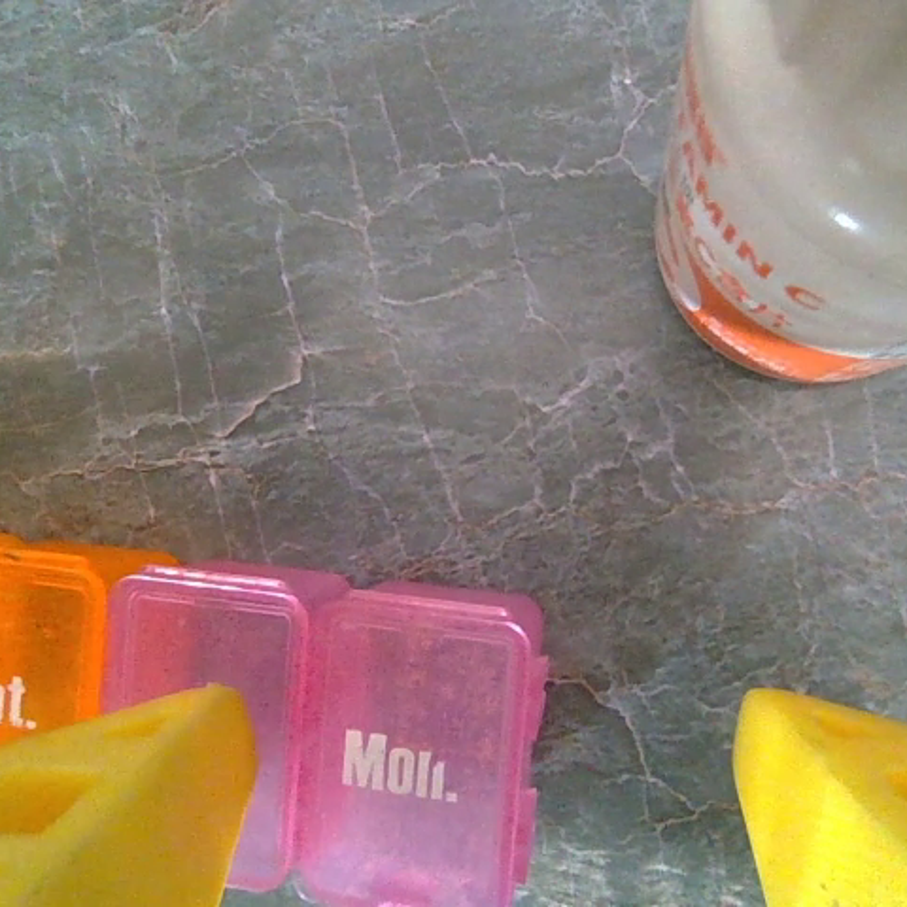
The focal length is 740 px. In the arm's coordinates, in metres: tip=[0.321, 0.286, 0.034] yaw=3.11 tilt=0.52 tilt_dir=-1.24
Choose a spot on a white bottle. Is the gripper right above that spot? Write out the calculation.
White bottle: pixel (873, 193)
Where the gripper would land: (492, 725)
Gap right in the picture ≈ 0.031 m
Gap up in the picture ≈ 0.048 m
Picture right, in the arm's axes = (cos(yaw), sin(yaw)) = (cos(3.11), sin(3.11)) = (-1.000, 0.032)
Picture up, in the arm's axes = (-sin(yaw), cos(yaw)) = (-0.032, -1.000)
Move = gap right × picture right + gap up × picture up = 0.031 × (-1.000, 0.032) + 0.048 × (-0.032, -1.000) = (-0.033, -0.047) m
Goal = tip + move = (0.321, 0.286) + (-0.033, -0.047) = (0.288, 0.239) m
Length of the move = √((-0.033)² + (-0.047)²) = 0.057 m
Lined up (within 0.02 m)? 0.057 ≥ 0.02, so no
